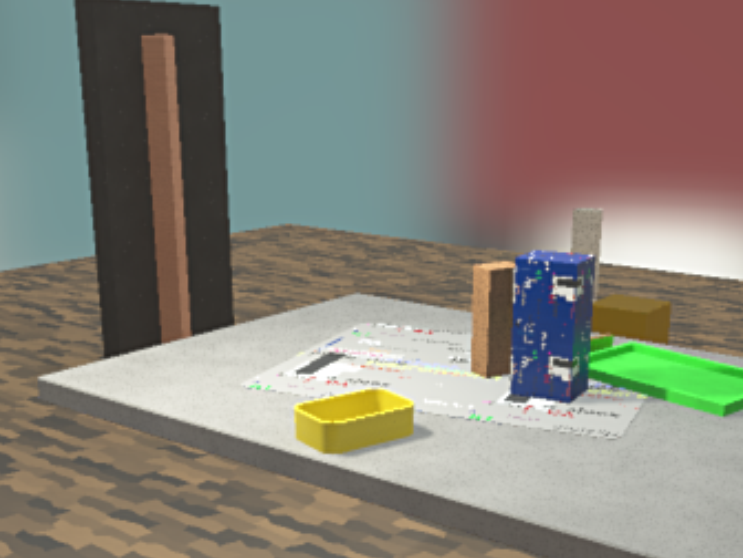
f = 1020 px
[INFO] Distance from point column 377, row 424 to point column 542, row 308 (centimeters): 23.6
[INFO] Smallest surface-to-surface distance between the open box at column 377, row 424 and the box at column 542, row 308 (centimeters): 15.6
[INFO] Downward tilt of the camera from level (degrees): 11
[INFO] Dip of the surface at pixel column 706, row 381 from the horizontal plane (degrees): 0
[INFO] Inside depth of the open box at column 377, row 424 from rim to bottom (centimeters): 2.8
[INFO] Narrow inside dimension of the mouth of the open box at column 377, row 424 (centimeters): 6.6
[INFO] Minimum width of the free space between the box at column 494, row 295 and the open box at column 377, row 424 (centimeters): 17.8
